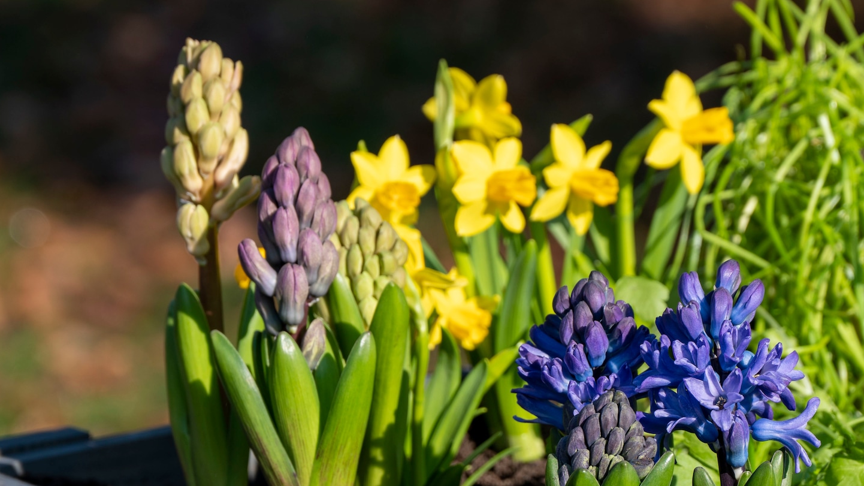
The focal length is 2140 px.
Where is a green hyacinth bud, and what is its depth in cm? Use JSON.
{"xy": [205, 142], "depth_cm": 102.2}
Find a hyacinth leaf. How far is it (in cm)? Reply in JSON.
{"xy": [385, 418], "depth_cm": 103.8}
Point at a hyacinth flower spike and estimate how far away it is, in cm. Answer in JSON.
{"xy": [729, 418], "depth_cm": 90.0}
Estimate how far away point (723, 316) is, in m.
0.900
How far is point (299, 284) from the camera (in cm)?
97.2
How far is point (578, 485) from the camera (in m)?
0.867
